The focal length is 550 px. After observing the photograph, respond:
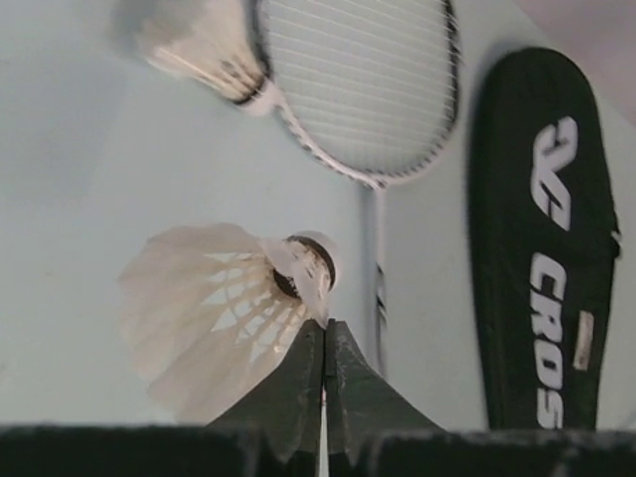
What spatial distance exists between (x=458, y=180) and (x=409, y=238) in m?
0.082

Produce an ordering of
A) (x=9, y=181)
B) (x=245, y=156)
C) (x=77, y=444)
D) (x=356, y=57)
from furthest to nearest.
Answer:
(x=356, y=57) > (x=245, y=156) > (x=9, y=181) > (x=77, y=444)

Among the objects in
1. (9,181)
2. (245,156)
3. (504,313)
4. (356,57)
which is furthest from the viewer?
(504,313)

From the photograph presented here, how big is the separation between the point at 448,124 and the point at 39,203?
32.7 centimetres

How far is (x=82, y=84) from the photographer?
11.83 inches

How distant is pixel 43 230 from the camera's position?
28.5 centimetres

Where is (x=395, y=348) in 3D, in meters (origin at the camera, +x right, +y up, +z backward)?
(0.061, -0.086, -0.423)

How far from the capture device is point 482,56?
0.506 m

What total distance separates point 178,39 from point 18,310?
0.528ft

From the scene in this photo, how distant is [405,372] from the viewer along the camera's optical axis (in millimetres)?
427

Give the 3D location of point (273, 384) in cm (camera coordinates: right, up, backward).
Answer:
(-0.8, -2.6, -9.7)

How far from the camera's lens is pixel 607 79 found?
24.44 inches

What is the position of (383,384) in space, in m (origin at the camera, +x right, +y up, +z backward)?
(0.012, -0.026, -0.097)

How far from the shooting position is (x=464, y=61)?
0.488 meters

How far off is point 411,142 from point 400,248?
0.086 meters

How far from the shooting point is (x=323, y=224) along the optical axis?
388mm

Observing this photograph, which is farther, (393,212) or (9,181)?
(393,212)

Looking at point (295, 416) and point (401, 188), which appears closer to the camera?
point (295, 416)

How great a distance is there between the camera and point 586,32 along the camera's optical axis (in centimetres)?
56.4

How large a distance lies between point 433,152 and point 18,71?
0.995 feet

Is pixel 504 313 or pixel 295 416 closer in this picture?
pixel 295 416

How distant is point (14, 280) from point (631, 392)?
2.203ft

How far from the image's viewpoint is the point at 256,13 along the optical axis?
0.366 m
